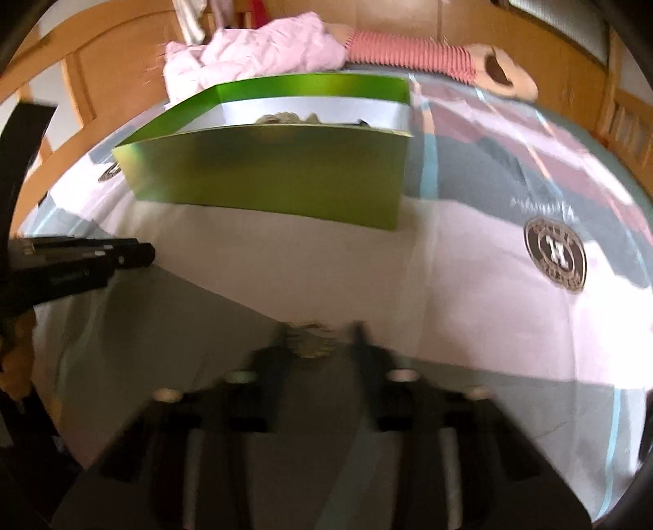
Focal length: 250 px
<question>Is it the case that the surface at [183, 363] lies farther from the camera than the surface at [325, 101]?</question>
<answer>nope</answer>
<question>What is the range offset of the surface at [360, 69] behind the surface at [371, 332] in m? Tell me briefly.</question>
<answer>Around 0.483 m deeper.</answer>
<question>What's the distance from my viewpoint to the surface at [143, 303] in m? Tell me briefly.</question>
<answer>That's 0.140 m.</answer>
